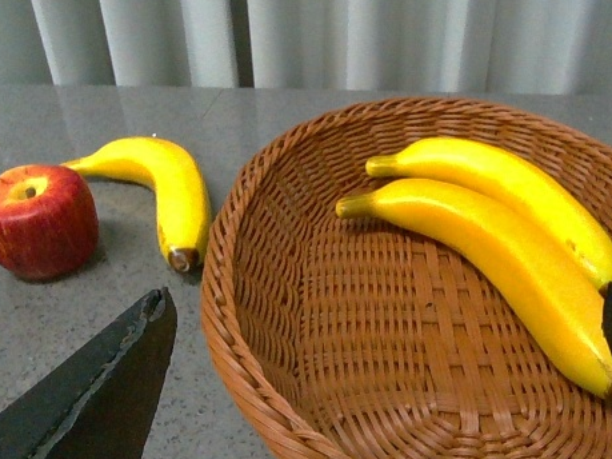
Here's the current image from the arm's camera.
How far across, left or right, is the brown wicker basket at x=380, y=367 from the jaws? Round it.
0.02 m to the right
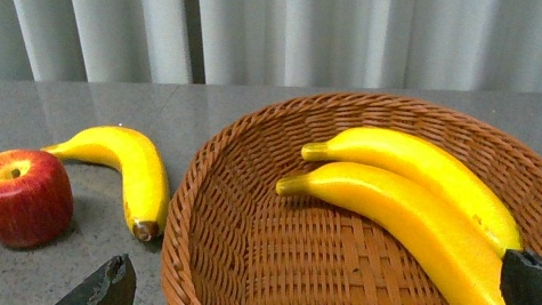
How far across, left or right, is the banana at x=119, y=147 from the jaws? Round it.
0.14 m to the left
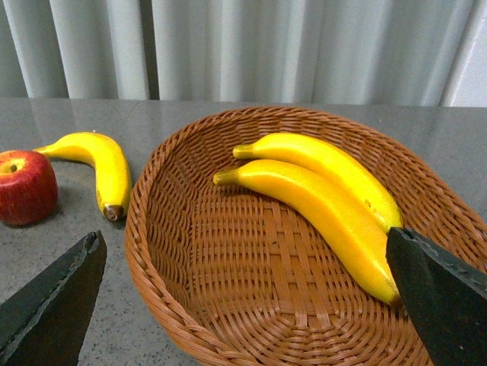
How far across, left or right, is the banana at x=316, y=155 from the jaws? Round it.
0.11 m to the right
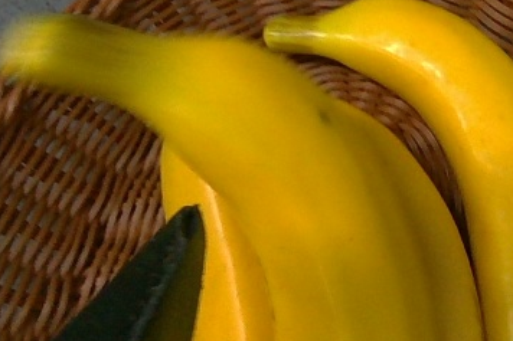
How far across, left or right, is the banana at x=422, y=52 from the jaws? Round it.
0.04 m to the right
